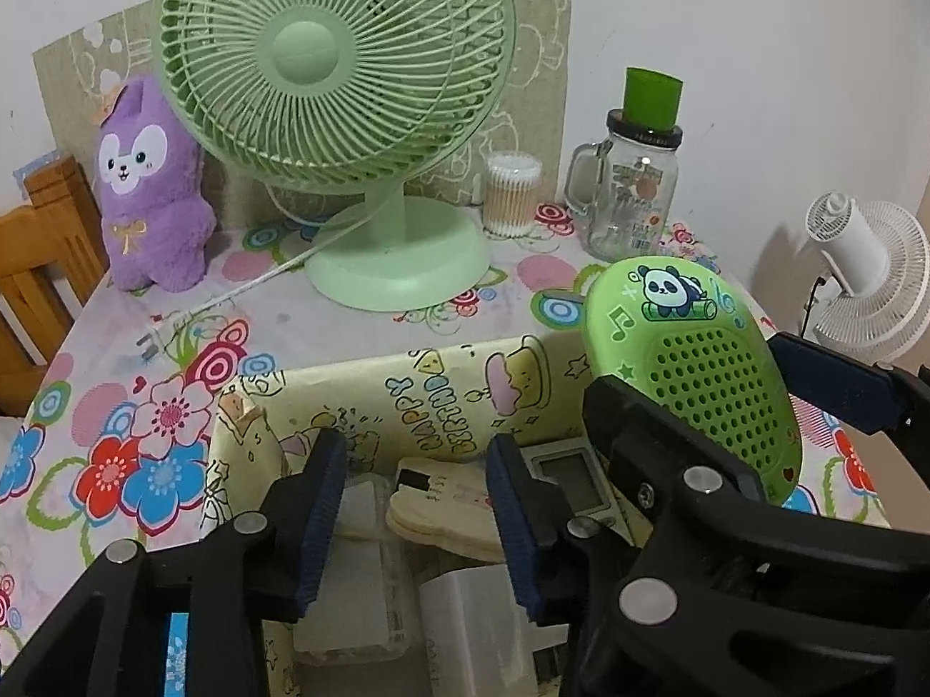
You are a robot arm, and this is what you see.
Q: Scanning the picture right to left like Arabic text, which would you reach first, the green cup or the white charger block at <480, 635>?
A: The green cup.
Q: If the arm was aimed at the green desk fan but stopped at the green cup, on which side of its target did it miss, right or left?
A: Right.
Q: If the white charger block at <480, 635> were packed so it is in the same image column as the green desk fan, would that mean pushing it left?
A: Yes.
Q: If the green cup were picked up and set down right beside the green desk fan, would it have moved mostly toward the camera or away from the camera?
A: Toward the camera.
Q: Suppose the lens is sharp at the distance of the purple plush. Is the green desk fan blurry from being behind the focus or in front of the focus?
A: In front of the focus.
